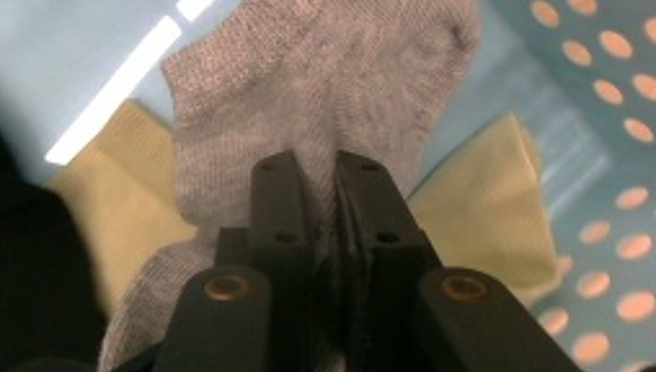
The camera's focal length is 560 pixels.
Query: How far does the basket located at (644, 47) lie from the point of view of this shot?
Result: Around 15cm.
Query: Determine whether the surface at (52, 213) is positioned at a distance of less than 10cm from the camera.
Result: No
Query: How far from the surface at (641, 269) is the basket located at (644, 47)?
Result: Just about 6cm.
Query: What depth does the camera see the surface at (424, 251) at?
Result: Looks like 8cm.
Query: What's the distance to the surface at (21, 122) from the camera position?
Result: I'd estimate 16cm.
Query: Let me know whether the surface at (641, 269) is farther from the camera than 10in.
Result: No
